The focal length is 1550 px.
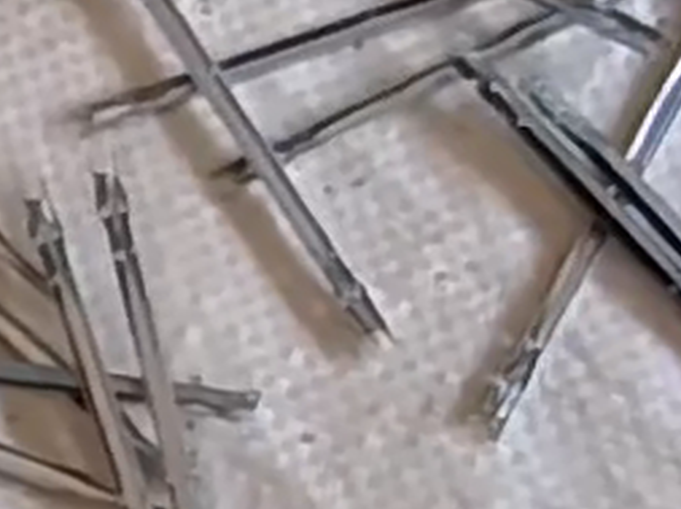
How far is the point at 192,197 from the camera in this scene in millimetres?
333

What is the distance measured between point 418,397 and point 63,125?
0.097 meters

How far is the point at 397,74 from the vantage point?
344mm

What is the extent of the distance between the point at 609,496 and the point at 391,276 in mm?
64

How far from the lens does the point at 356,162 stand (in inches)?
13.29

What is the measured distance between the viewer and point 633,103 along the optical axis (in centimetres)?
34.5

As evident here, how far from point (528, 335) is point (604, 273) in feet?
0.071

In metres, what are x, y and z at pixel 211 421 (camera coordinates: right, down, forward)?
(-0.027, 0.035, 0.320)

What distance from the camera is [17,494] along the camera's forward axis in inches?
12.38

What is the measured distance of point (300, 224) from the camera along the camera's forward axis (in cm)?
32.9

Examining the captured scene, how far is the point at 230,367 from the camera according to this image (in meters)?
0.323

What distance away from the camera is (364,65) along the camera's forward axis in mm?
344

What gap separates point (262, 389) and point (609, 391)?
7.2cm

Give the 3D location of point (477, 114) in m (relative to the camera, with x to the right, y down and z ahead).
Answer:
(0.030, -0.030, 0.340)

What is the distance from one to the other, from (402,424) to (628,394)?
4.7 centimetres

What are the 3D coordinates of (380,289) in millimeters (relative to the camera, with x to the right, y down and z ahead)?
(9, 7, 331)

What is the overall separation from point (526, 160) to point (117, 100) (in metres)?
0.089

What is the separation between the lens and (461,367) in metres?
0.325
